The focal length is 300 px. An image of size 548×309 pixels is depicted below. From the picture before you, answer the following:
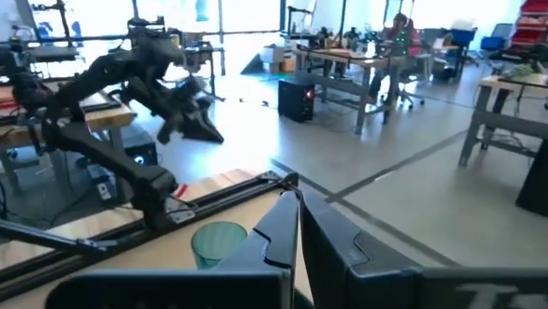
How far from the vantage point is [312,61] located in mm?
4310

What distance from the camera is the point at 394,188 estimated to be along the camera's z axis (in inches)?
105.61

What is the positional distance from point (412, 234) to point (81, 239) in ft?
6.909

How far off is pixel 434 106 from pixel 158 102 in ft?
17.620

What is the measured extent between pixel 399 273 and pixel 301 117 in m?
4.022

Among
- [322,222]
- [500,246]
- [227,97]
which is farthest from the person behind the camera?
[227,97]

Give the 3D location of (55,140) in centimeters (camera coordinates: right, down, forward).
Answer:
(-48.1, -3.0, 66.2)

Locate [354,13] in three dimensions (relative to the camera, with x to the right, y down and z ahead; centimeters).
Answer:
(120.7, -210.8, 451.7)

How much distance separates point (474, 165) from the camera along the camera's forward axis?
3.146 meters

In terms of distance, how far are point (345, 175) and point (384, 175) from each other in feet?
1.251

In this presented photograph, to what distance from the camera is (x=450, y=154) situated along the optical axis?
336.2cm

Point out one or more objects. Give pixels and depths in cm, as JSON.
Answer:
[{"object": "seated person", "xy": [398, 30], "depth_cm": 344.9}]

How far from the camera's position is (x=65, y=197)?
78.92 inches

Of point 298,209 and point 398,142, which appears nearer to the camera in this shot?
point 298,209

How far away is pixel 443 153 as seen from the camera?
11.094 feet

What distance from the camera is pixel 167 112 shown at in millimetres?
547

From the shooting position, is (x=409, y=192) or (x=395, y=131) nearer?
(x=409, y=192)

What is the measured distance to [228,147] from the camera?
10.882ft
